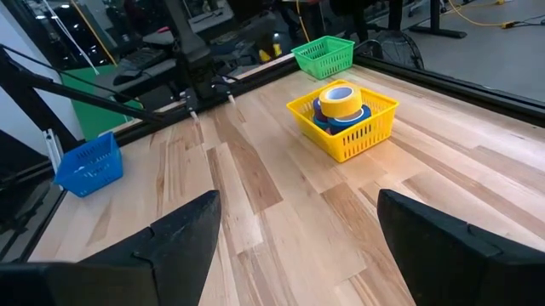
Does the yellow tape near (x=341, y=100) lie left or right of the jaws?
right
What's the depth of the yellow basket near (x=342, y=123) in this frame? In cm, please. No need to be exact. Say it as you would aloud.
thirty-eight centimetres
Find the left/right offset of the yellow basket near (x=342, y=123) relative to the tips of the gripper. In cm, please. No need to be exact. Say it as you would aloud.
eight centimetres to the right
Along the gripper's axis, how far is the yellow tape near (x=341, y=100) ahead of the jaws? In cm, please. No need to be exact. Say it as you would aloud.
twenty-nine centimetres
